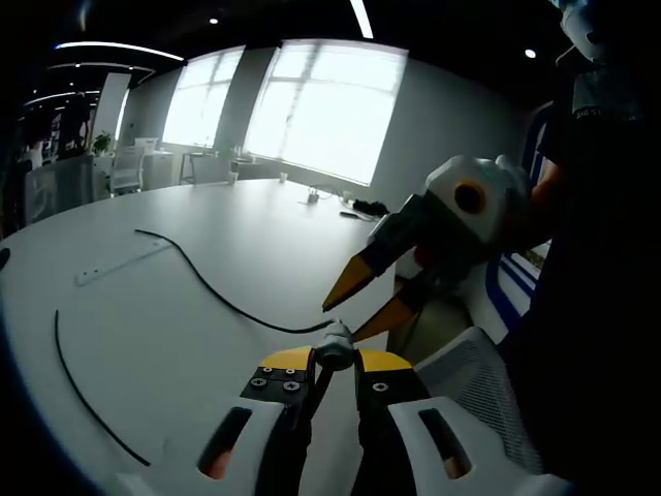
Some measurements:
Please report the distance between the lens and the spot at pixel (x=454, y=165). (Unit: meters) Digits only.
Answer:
0.139
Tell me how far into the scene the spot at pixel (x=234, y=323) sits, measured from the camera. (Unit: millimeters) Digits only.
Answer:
335
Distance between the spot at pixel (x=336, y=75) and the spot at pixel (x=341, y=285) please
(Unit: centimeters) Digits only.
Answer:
301.9
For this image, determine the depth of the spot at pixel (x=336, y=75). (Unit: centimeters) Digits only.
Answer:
216.0
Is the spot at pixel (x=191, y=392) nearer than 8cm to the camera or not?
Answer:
Nope.
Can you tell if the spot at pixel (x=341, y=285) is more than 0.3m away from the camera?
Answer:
Nope.
